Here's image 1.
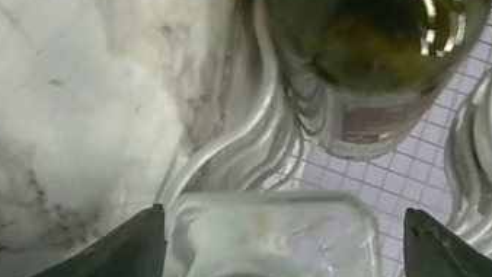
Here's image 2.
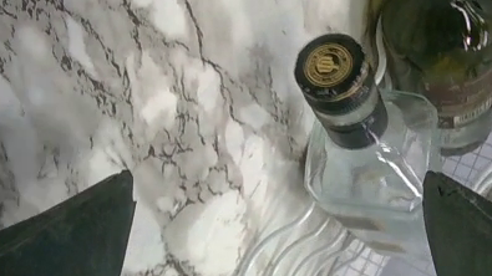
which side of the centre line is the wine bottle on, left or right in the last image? right
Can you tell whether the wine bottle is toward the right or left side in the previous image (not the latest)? right
